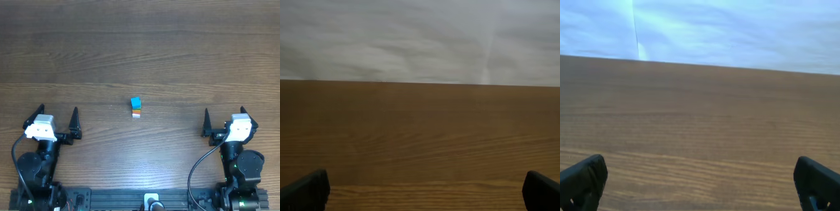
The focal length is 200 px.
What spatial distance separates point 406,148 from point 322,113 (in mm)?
224

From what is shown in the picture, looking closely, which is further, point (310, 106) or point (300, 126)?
point (310, 106)

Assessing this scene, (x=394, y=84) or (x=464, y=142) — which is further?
(x=394, y=84)

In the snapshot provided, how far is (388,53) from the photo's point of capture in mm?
599

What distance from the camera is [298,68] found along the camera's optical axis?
60.2 centimetres

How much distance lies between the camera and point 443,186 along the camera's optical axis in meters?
0.305

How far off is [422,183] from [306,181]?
0.247 metres

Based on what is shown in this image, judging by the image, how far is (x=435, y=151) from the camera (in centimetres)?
37.1

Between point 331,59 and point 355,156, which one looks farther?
point 331,59

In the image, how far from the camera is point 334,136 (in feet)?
1.296

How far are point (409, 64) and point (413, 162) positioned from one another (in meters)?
0.355

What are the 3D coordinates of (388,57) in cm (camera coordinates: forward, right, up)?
(60.7, -9.4, 14.1)

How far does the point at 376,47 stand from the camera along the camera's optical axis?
0.589m

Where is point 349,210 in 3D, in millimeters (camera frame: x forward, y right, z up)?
(264, -93, -137)

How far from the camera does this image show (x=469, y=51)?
61.0 cm

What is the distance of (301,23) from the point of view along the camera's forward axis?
54.3cm

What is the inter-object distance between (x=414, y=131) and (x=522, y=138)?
228mm

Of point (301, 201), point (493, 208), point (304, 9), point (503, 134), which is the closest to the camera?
point (301, 201)

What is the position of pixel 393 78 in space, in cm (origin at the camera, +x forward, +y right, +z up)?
(64.0, -8.2, 8.4)

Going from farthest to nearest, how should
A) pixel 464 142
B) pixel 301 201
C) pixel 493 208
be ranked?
pixel 464 142 → pixel 493 208 → pixel 301 201

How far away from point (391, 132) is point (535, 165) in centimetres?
27.4

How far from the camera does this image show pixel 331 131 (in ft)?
1.333

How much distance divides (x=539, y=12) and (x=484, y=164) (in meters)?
0.481
